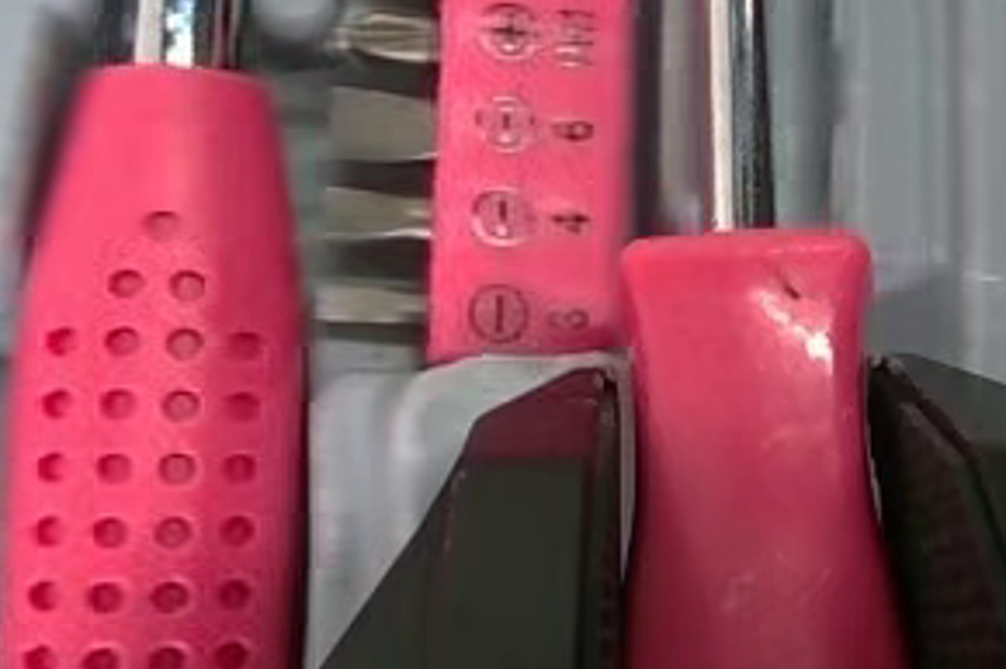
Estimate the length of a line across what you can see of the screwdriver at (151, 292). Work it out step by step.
Real span ≈ 2.0 cm
Endpoints: (26, 286), (297, 299)
Span in the image = √((297 − 26)² + (299 − 286)²) = 271 px
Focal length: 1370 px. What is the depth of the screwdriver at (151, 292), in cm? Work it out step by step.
Distance from the camera = focal length × real span ÷ span in the image = 1370 × 2.0 ÷ 271 = 10.1 cm
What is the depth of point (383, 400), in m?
0.108
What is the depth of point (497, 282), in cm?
11.1
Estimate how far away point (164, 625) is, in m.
0.099
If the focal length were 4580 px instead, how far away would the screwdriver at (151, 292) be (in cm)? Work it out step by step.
Distance from the camera = focal length × real span ÷ span in the image = 4580 × 2.0 ÷ 271 = 33.8 cm
